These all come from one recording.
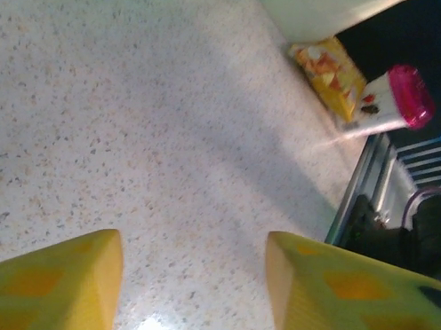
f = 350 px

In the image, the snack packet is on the right.
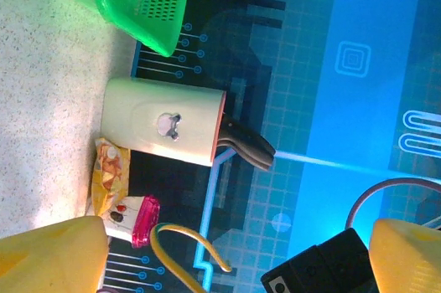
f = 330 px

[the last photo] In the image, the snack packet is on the left.
